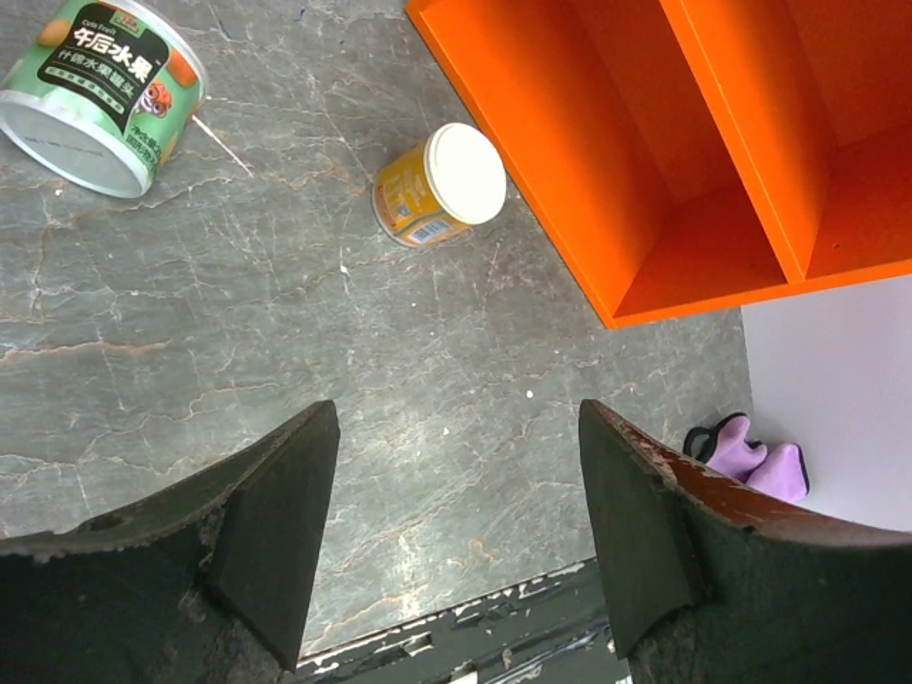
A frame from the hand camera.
gripper needs to avoid the green-labelled can @ (100, 100) — move left or right? Answer in JSON. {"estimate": "right"}
which direction does the green-labelled can @ (100, 100) need to be dragged to reach the short pale-lidded can @ (445, 185), right or left? Answer in JSON. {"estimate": "right"}
Moving the gripper 14 in ahead, are its fingertips carried past the short pale-lidded can @ (445, 185)? Answer in JSON. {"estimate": true}
